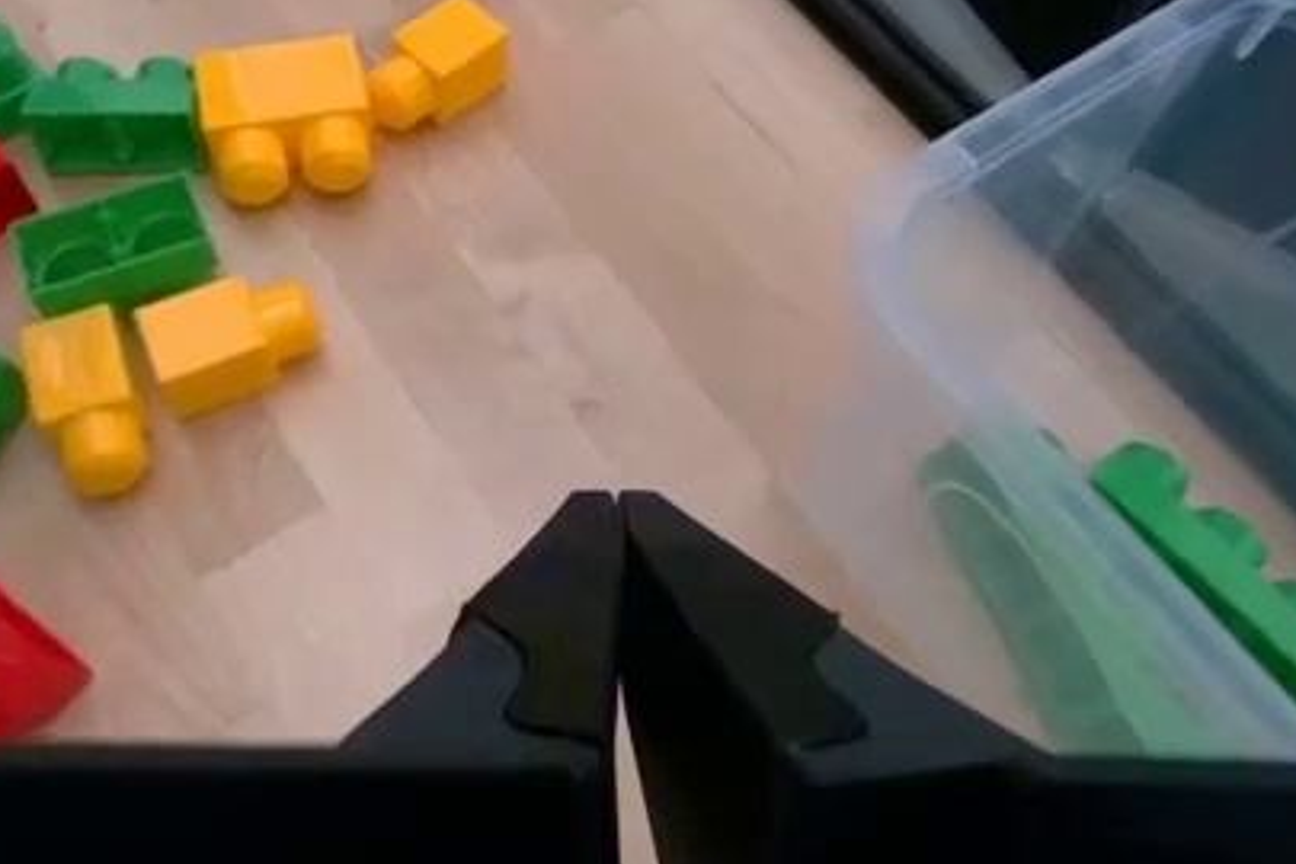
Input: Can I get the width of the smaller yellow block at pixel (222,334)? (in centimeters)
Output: 3.9
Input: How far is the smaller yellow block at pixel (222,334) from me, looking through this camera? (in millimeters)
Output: 350
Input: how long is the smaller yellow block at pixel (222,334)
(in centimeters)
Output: 5.6
